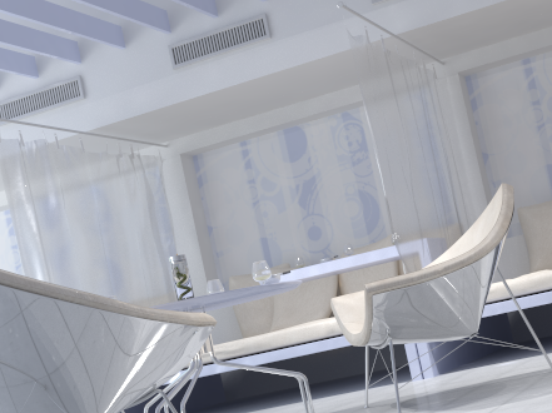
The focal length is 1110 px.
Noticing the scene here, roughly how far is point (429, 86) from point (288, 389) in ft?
7.71

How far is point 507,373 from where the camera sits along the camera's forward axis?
15.3ft

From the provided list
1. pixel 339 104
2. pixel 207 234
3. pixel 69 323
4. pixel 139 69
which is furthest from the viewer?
pixel 207 234

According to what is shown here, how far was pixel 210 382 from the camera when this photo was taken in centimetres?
806

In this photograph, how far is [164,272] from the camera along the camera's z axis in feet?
26.0

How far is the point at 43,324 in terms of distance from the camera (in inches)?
115

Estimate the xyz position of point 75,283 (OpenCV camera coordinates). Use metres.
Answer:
(-1.23, 0.48, 6.91)

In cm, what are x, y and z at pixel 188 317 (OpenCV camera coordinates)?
(-25, 31, 314)

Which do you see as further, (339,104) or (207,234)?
(207,234)

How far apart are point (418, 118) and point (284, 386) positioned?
7.94ft

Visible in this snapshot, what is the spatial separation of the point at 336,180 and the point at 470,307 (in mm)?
4250

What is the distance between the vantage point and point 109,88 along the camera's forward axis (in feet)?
24.7

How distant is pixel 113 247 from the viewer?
24.6 ft

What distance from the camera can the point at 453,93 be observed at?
24.9ft

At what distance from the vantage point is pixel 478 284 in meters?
3.91

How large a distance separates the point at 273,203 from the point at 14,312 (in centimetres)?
549

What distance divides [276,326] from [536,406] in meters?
4.73

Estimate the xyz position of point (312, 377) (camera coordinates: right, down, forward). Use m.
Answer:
(0.26, 1.23, 7.96)

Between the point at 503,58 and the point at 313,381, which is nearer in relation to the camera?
the point at 503,58

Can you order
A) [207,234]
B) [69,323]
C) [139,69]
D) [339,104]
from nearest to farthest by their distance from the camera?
[69,323] → [139,69] → [339,104] → [207,234]

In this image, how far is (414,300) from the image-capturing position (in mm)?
3825

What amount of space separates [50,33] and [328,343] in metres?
3.27
